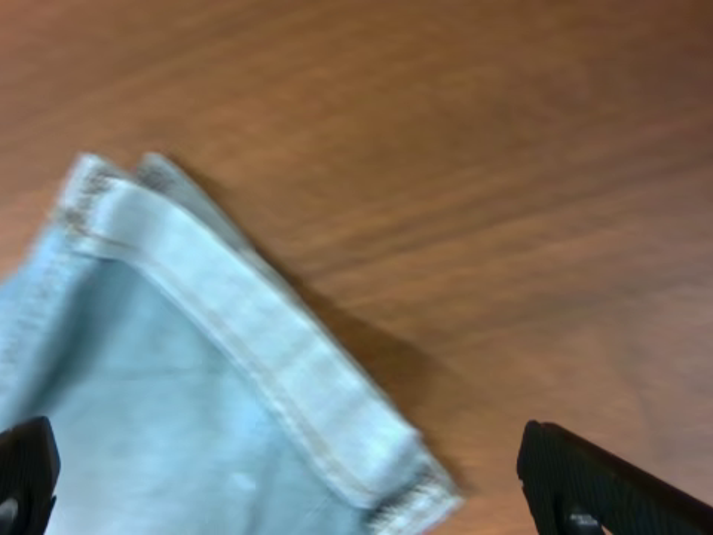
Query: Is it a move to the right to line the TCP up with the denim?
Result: No.
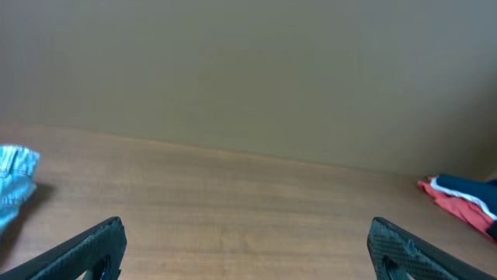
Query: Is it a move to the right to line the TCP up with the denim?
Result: No.
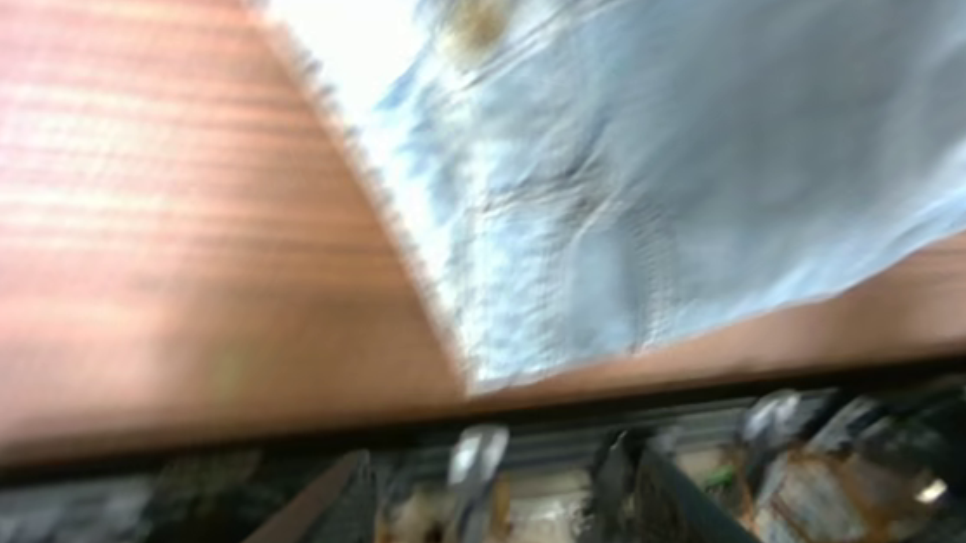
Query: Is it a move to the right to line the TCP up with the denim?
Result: Yes.
